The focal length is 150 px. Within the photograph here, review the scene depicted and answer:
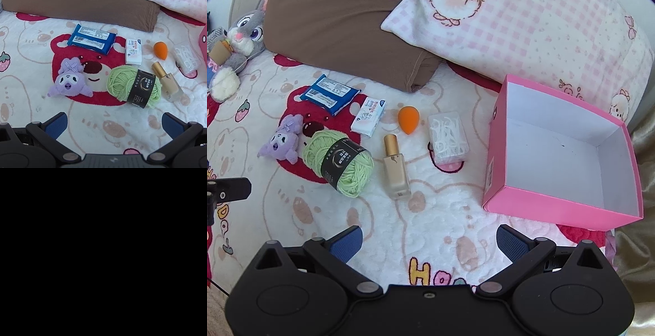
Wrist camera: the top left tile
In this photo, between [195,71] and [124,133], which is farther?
[195,71]

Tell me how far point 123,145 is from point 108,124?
0.058 meters

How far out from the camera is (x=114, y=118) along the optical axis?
13.11 inches

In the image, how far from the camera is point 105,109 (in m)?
0.344

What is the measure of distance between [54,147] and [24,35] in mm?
507

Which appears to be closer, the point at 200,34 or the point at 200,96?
the point at 200,96

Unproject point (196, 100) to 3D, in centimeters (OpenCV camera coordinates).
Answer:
(24.6, 4.7, 33.8)

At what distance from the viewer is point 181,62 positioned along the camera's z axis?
371 millimetres

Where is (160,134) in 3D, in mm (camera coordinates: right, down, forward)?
(130, 119, 312)

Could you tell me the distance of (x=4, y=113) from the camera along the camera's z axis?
0.343 meters

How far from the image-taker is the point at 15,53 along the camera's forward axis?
16.79 inches

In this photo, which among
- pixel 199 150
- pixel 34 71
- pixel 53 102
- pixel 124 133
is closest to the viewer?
pixel 199 150

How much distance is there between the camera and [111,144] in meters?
0.311

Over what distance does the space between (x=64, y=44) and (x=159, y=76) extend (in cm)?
29.2

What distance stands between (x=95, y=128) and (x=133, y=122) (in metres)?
0.088

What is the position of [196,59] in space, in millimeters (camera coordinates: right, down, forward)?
(264, -68, 360)

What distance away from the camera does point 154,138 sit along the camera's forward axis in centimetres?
31.0

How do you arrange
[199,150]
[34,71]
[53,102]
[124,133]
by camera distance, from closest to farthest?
[199,150] → [124,133] → [53,102] → [34,71]

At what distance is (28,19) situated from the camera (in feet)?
1.575

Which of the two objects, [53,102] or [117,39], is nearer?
[53,102]

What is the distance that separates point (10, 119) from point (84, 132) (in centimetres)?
20.7

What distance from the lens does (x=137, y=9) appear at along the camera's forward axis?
401 mm

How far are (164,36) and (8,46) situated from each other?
534 mm
